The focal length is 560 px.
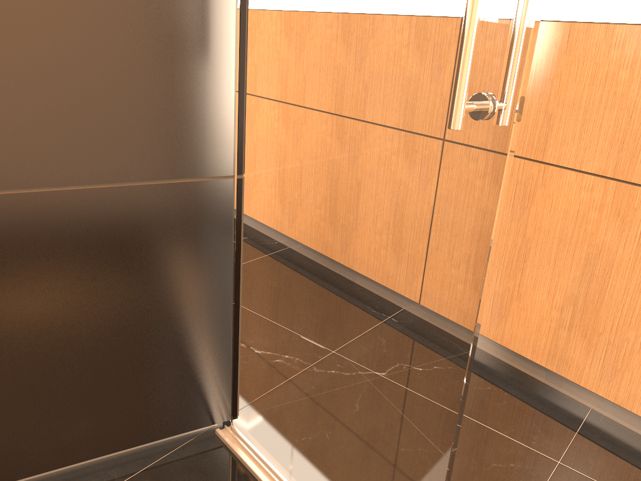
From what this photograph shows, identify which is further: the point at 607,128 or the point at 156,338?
the point at 607,128

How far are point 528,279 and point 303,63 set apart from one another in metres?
1.47

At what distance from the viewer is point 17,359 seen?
4.97 feet

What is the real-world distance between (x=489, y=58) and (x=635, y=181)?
4.21 feet

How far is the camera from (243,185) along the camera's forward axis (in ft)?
5.28

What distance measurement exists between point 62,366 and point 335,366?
2.60 feet

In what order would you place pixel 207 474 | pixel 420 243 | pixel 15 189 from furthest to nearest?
pixel 207 474
pixel 15 189
pixel 420 243

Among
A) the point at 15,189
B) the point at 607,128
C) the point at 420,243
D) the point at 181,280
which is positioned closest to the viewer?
the point at 420,243

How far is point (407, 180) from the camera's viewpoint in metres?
1.12

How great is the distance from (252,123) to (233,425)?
1.06 meters

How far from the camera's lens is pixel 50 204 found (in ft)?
4.66

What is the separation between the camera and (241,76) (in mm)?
1519

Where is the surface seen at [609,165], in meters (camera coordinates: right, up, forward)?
(1.03, 0.27, 1.98)

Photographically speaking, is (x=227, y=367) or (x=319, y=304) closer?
(x=319, y=304)

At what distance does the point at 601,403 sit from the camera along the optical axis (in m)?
2.22

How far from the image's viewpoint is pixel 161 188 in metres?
1.55

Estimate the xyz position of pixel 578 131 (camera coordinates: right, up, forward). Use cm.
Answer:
(95, 40, 204)

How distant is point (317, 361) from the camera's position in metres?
1.48

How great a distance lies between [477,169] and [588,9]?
4.43 ft

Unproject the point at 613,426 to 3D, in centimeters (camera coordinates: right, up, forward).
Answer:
(114, -72, 216)

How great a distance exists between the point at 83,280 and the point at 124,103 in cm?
50

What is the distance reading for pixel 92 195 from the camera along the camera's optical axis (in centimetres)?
146
